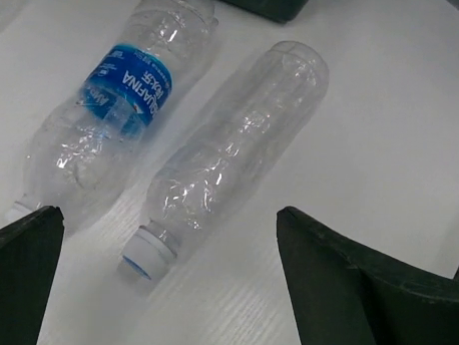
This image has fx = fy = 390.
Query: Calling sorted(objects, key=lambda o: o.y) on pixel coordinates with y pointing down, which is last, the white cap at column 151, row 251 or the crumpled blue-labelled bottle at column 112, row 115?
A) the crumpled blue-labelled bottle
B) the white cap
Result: B
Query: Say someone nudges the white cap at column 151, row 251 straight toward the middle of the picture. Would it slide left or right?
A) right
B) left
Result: A
